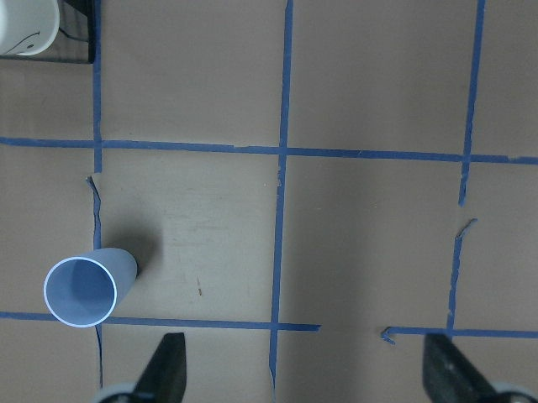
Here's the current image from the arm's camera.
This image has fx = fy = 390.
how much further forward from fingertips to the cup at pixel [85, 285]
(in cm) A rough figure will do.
About 32 cm along the axis.
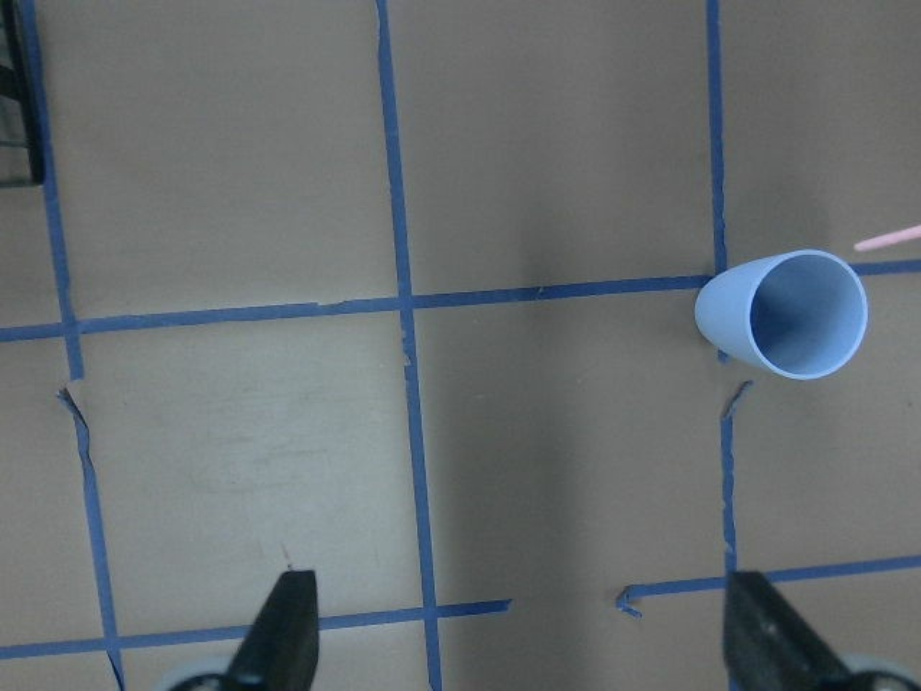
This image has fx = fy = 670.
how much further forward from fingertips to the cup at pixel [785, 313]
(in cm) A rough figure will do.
About 34 cm along the axis.
